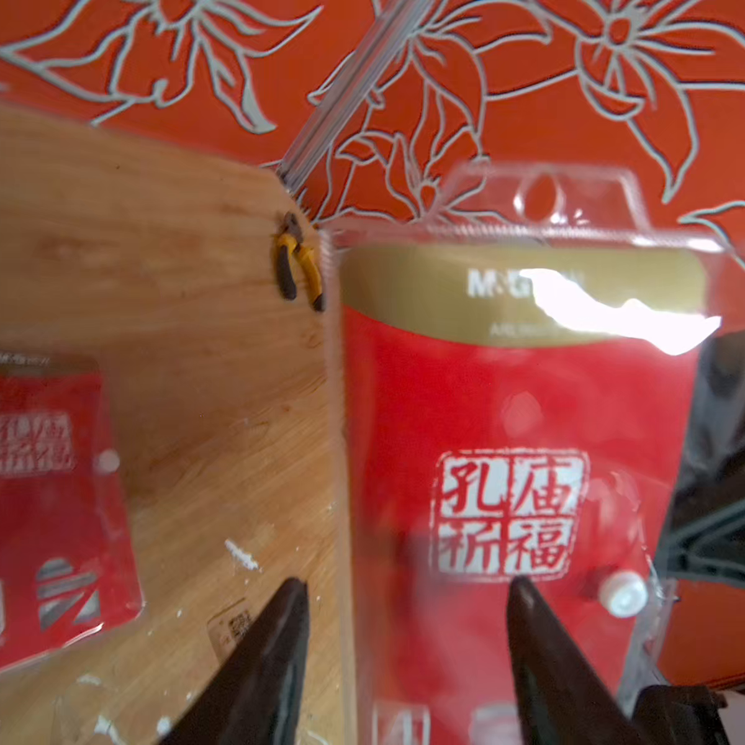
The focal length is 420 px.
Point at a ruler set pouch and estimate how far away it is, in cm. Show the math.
Location: (31, 572)
Opposite edges: (31, 353), (34, 658)
Span in the image = √((34 - 31)² + (658 - 353)²) = 305 px
True span ≈ 15.9 cm
Depth = focal length · true span / span in the image = 420 · 15.9 / 305 = 21.9 cm
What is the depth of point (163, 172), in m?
0.464
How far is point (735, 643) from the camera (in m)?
0.592
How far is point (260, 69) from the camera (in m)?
0.534
